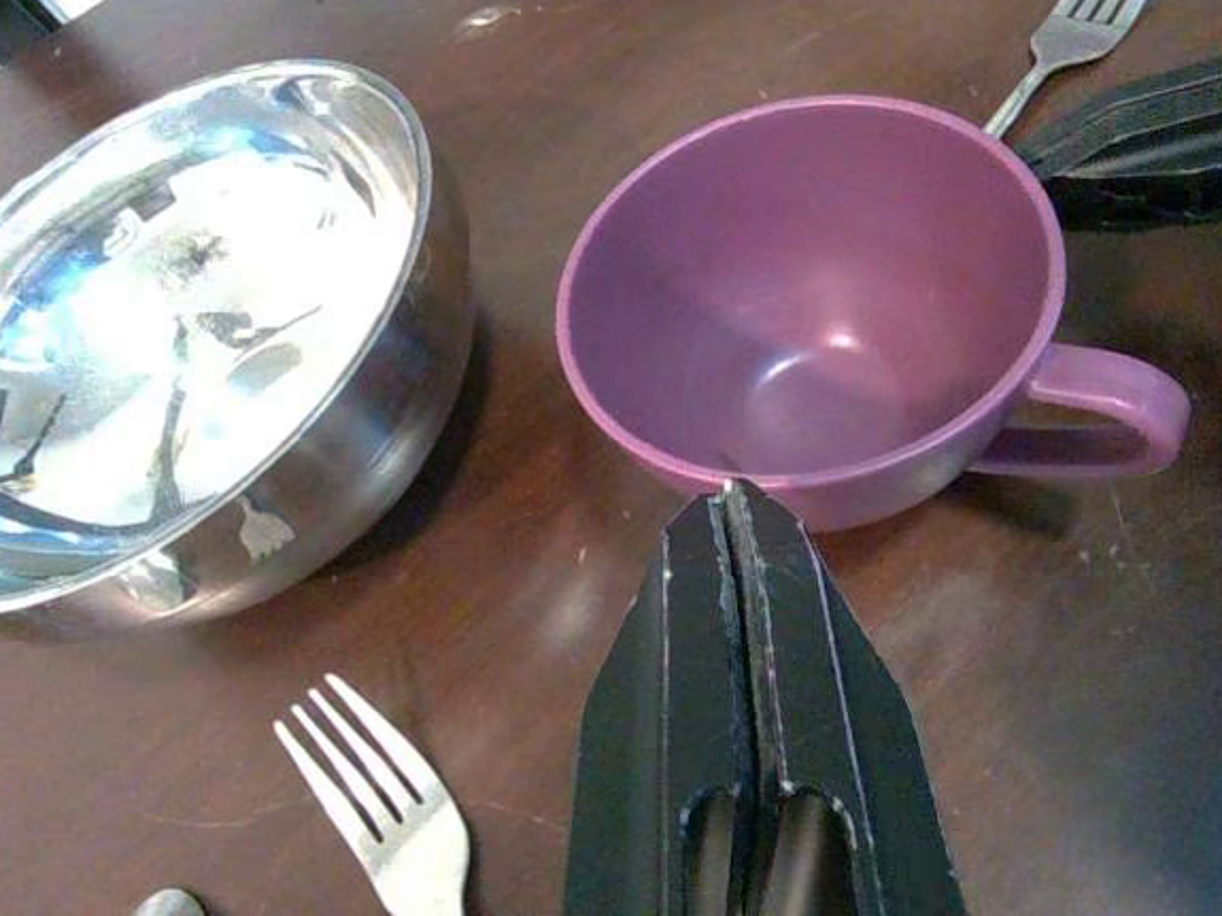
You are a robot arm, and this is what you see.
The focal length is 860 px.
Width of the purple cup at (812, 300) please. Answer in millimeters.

about 98mm

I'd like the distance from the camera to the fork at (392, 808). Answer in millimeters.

about 198mm

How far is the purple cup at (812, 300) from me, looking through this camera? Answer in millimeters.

about 230mm

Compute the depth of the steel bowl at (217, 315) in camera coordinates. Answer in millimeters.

about 262mm

